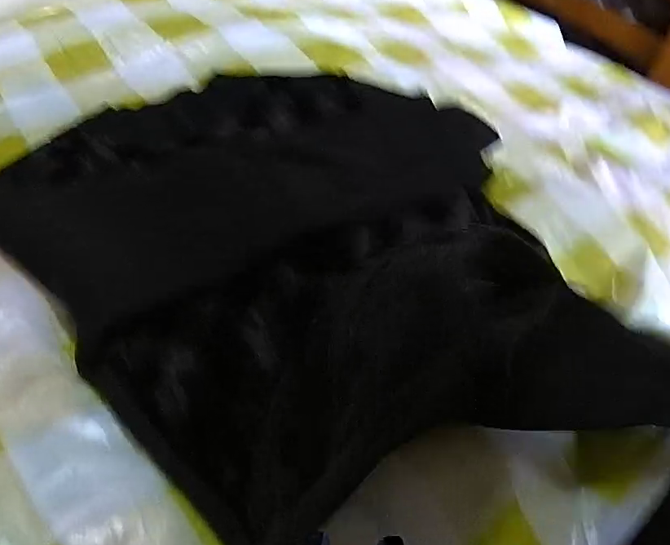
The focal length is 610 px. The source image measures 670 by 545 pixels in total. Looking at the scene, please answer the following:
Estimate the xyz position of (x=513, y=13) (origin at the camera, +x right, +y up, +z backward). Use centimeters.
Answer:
(27.3, 42.8, -88.7)

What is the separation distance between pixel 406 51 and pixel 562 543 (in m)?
0.56

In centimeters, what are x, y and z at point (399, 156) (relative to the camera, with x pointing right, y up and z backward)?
(5.1, 9.5, -48.5)

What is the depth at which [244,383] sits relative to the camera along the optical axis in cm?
31.0

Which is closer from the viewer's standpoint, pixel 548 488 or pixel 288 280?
pixel 548 488

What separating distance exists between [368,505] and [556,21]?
1297 millimetres

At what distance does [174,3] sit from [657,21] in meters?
1.04

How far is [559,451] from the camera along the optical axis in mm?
340

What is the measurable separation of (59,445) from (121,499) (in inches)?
1.78

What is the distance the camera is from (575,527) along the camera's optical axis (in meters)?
0.31

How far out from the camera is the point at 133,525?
252 mm

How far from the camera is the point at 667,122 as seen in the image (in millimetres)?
706

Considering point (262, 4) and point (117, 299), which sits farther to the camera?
point (262, 4)

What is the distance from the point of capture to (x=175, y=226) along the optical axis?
0.40 metres

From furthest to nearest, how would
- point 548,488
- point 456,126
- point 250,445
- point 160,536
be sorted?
1. point 456,126
2. point 548,488
3. point 250,445
4. point 160,536

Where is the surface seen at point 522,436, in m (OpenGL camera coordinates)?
(0.112, -0.094, -0.340)

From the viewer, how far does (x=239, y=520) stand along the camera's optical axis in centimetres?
26.0

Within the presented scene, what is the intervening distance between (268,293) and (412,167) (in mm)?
180

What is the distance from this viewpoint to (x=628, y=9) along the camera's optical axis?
3.891 ft

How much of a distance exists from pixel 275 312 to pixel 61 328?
127mm

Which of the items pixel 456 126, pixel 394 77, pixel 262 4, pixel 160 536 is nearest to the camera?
pixel 160 536

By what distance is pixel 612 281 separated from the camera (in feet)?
1.50

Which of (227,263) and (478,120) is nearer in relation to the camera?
(227,263)
